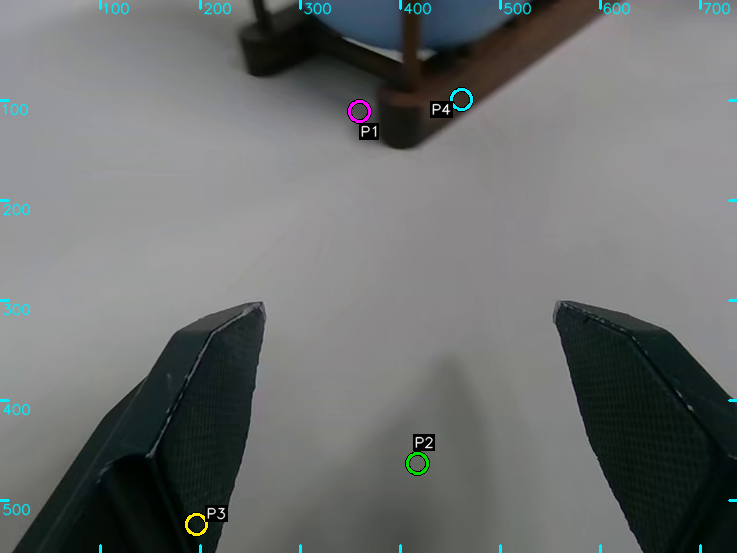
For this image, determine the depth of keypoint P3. 6.4cm
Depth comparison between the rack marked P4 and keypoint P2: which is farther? The rack marked P4
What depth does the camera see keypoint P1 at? 21.2cm
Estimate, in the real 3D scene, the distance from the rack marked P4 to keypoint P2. 15.2cm
